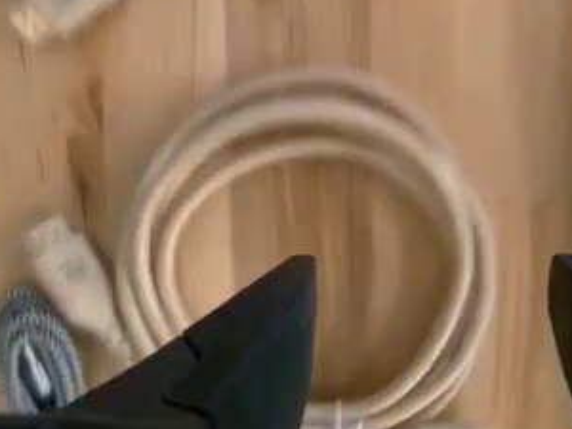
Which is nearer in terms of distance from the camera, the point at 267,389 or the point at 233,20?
the point at 267,389

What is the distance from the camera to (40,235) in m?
0.238

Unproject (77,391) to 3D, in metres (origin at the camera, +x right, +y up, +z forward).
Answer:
(-0.073, -0.063, 0.239)

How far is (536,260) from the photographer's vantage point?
23.9cm

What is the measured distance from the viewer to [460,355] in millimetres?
236

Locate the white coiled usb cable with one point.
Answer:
(317, 258)

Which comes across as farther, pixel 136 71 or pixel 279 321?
pixel 136 71

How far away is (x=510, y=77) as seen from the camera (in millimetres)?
232

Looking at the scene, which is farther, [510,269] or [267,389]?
[510,269]

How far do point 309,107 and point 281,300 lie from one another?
0.153 meters

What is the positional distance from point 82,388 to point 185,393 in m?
0.193

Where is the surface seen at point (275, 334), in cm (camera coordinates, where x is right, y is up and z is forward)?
(-0.1, -1.5, 8.1)

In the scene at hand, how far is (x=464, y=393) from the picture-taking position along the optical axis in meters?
0.246

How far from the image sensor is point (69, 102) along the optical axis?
9.22 inches

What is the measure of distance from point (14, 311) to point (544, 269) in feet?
0.651

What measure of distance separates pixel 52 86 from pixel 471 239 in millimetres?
165

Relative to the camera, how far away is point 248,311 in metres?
0.085

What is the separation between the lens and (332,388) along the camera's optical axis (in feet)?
0.805
